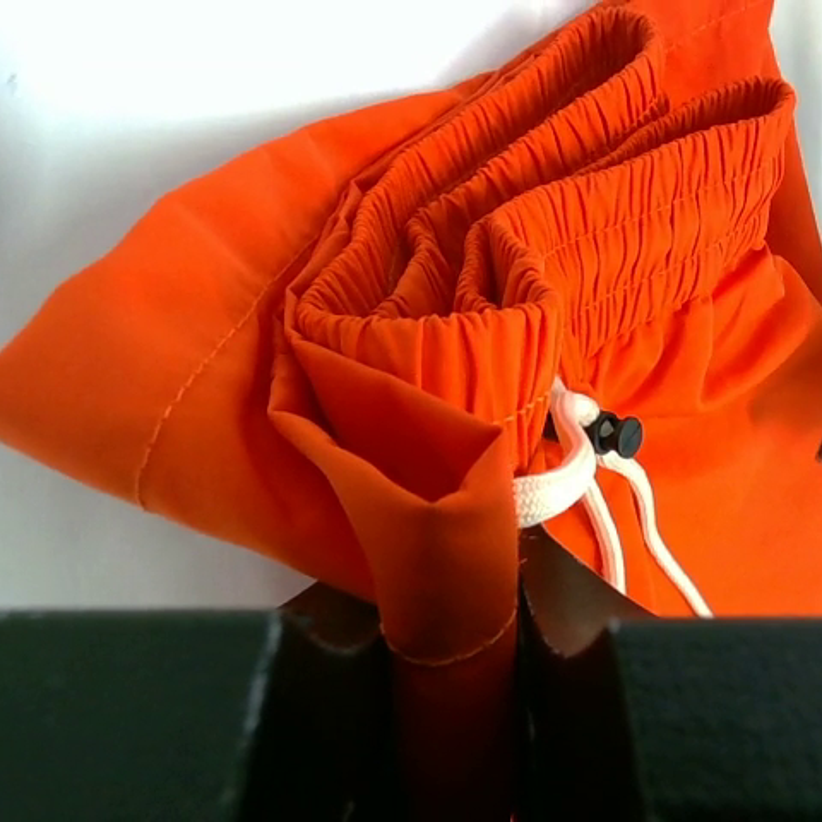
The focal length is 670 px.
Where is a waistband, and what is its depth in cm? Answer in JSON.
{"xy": [565, 209], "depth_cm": 15.1}
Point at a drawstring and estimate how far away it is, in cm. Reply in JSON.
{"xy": [547, 495], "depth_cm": 12.1}
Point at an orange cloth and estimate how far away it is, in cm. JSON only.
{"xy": [312, 358], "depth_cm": 10.7}
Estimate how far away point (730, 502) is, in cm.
22.0
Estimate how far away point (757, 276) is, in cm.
20.7
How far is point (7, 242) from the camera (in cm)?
11.6
